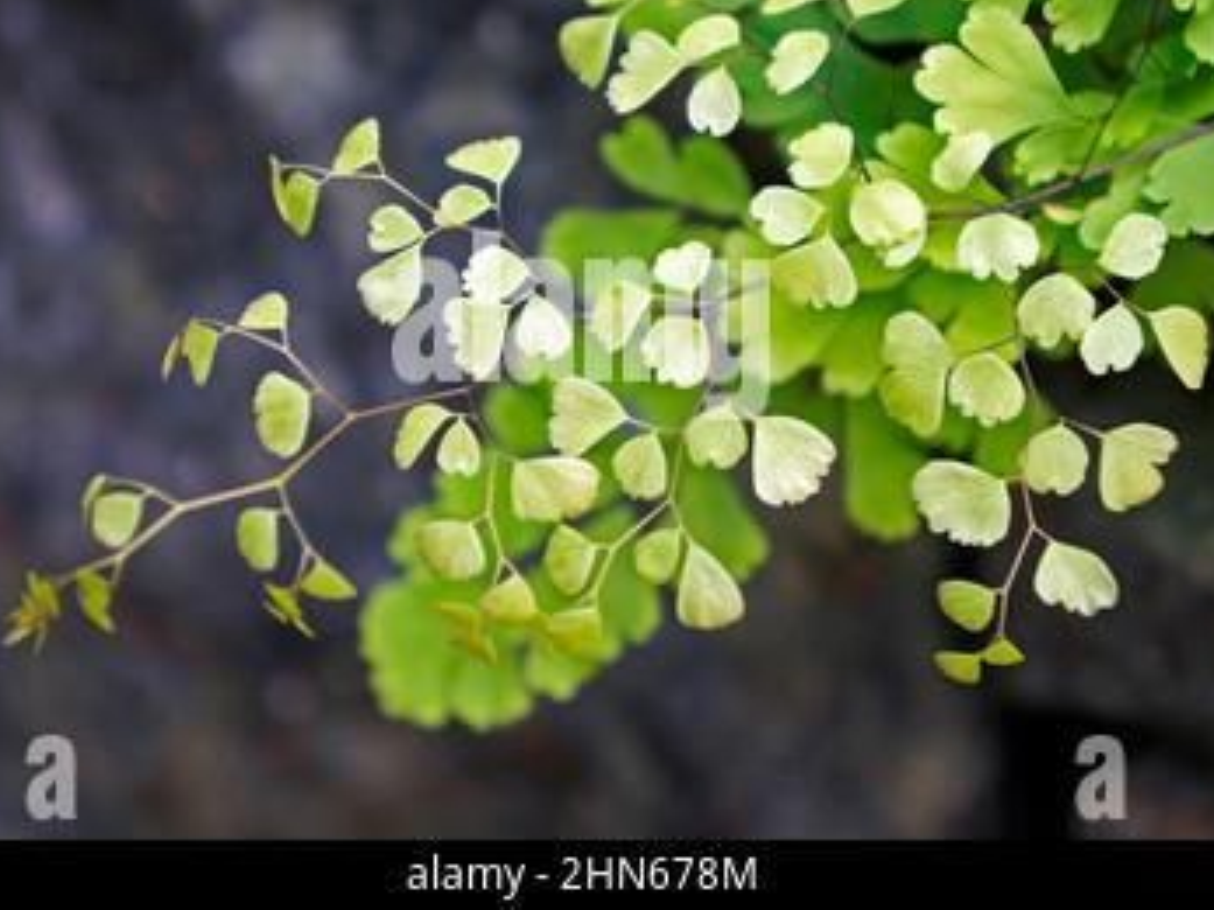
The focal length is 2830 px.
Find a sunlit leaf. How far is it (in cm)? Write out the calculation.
Pixel: (963, 502)
Edge pixels: (918, 474), (1009, 530)
Apparent span = √((1009 − 918)² + (530 − 474)²) = 107 px
True span ≈ 1.2 cm
Depth = focal length × true span ÷ apparent span = 2830 × 1.2 ÷ 107 = 31.7 cm
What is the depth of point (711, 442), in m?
0.319
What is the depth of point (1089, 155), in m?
0.334
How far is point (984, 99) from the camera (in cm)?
33.1
